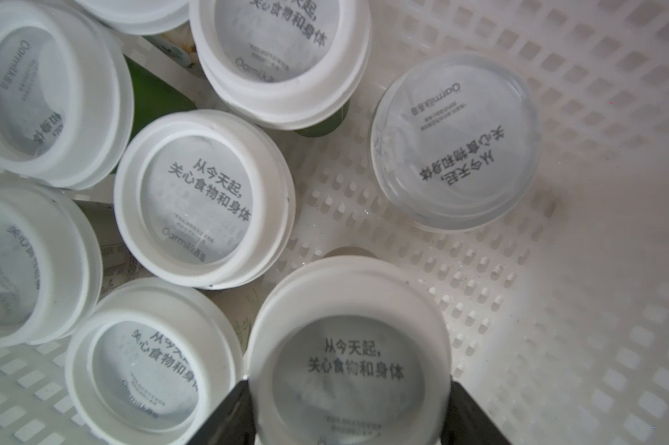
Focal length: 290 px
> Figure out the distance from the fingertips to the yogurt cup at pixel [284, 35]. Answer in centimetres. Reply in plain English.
Distance from the claw tips to the yogurt cup at pixel [284, 35] is estimated at 12.6 cm.
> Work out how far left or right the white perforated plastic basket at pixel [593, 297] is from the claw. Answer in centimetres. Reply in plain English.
For the fingers to line up with the white perforated plastic basket at pixel [593, 297], the hand should shift 12.5 cm to the right.
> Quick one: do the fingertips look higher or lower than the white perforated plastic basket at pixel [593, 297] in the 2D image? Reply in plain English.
The fingertips are lower in the 2D image.
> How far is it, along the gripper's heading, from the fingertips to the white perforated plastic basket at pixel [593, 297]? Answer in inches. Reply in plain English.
In the gripper's forward direction, the gap from the tips to the white perforated plastic basket at pixel [593, 297] measures 2.1 in.
